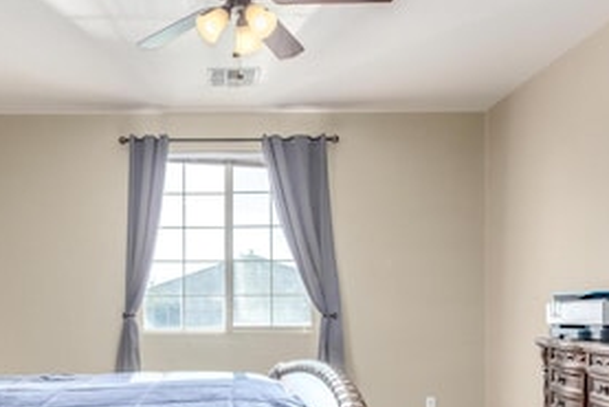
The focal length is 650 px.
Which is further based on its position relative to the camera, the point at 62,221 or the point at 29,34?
the point at 62,221

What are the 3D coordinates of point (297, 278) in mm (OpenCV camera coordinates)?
(-75, 615, 5234)

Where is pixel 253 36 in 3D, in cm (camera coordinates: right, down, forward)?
(-24, -70, 293)

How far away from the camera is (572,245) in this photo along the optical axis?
14.1 feet

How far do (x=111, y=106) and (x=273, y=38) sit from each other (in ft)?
7.50

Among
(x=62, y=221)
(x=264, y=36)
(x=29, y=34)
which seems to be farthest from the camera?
(x=62, y=221)

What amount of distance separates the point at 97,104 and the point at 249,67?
1369 mm

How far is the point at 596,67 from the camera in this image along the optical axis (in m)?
4.23

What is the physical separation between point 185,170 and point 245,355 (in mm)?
1566

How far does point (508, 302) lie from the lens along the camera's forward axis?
16.5ft

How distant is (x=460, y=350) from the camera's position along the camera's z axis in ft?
17.4

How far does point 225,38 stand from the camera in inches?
151

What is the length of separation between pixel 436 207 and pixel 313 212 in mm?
1001

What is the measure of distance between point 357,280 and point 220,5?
9.05 feet

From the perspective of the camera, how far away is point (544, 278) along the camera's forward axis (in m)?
4.60

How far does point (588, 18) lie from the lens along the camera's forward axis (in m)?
4.07

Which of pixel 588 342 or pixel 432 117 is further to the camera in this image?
pixel 432 117

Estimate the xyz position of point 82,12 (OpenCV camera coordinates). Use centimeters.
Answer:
(-119, -100, 346)

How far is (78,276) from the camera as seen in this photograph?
491cm

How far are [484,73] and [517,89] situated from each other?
18.7 inches

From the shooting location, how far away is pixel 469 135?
5.61 meters

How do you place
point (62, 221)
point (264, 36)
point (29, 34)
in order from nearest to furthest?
point (264, 36) < point (29, 34) < point (62, 221)
